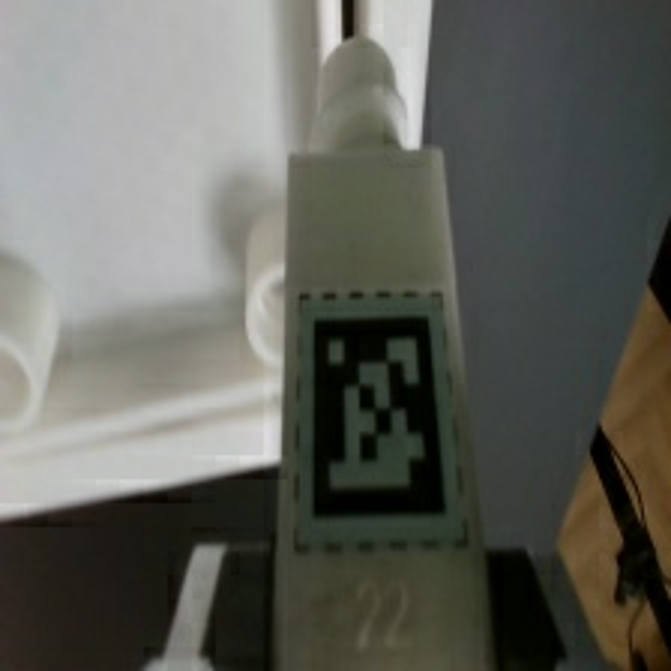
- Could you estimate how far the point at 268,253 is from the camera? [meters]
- roughly 0.202 meters
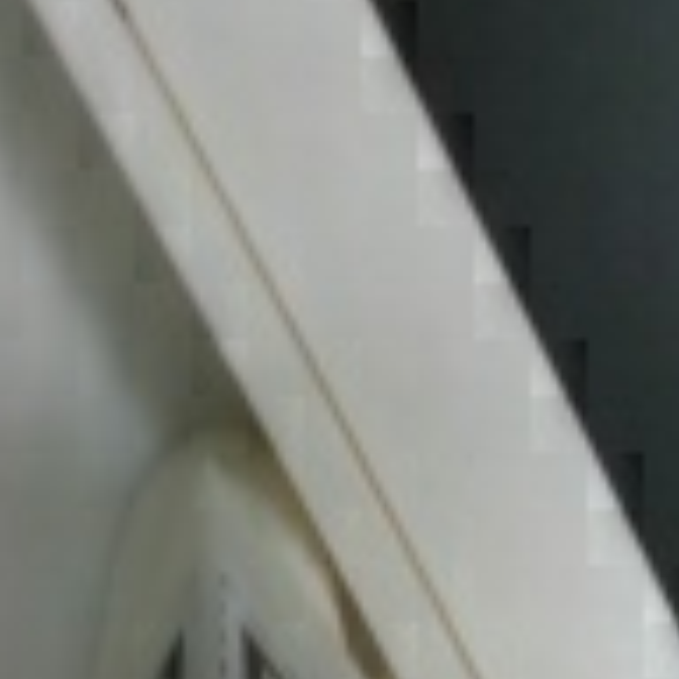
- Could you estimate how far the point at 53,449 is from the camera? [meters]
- roughly 0.160 meters
